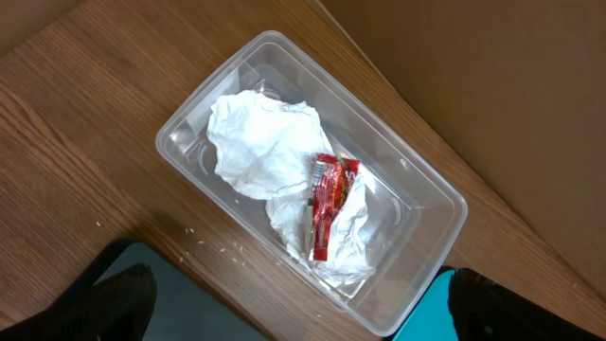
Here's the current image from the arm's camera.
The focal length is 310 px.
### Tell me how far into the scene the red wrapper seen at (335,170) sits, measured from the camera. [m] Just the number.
0.40

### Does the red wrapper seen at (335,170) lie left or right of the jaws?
right

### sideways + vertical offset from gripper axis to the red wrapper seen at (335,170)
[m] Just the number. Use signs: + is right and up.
0.04, -0.10

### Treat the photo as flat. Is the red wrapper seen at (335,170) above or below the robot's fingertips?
above

